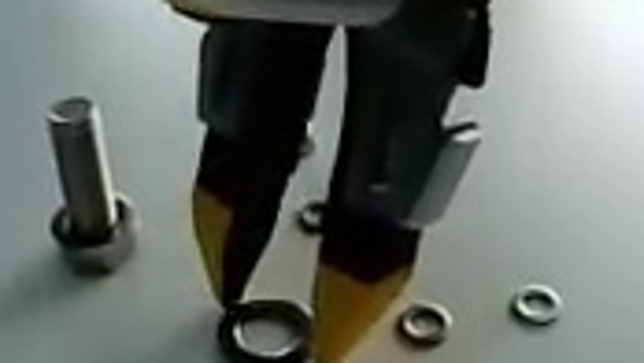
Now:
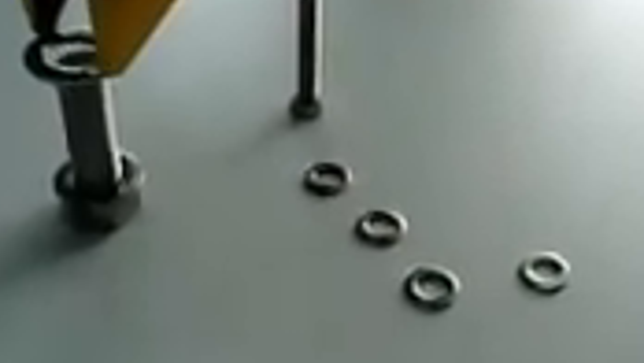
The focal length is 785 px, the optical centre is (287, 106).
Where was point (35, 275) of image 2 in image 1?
[32, 317]
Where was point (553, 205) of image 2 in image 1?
[543, 238]
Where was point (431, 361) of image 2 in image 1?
out of view
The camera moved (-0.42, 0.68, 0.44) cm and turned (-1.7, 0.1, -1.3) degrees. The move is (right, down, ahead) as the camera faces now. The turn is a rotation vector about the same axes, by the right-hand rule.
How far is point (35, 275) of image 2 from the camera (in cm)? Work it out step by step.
Match in image 1: (32, 317)
Lens distortion: too large to triangulate
Estimated depth ≈ 28.0 cm
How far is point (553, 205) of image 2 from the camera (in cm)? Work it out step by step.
Match in image 1: (543, 238)
Lens distortion: too large to triangulate
Estimated depth ≈ 31.8 cm
